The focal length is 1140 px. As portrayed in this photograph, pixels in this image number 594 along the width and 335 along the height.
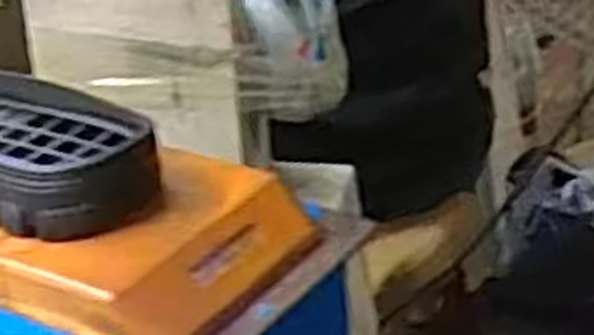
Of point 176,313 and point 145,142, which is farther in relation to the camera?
point 145,142

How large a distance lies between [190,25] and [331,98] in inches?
4.66

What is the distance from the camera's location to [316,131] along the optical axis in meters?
1.14

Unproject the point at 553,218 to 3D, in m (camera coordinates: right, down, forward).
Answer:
(0.392, 0.078, 1.804)

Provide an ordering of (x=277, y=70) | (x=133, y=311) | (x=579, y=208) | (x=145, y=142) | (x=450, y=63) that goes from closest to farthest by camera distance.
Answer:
(x=133, y=311)
(x=145, y=142)
(x=277, y=70)
(x=450, y=63)
(x=579, y=208)

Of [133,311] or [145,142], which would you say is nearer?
[133,311]

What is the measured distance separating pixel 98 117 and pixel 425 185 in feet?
2.22

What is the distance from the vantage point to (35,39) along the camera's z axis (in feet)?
2.83

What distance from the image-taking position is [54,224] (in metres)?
0.53

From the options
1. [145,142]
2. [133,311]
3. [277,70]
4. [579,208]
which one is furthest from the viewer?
[579,208]

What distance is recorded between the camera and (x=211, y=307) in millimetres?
512

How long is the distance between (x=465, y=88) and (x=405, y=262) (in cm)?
19.5

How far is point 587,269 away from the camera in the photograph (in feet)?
6.05

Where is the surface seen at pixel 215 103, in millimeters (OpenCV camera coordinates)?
(-62, -48, 854)

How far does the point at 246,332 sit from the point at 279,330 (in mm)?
19

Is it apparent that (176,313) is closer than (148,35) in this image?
Yes

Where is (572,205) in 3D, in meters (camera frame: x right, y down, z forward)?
(0.415, 0.056, 1.779)

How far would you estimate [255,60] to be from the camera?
82.9 centimetres

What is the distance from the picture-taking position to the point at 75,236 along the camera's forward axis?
0.53 meters

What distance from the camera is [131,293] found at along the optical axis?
0.49 meters

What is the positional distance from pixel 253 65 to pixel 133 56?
0.306ft

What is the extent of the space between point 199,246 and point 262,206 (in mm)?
47

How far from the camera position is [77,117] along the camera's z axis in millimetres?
594
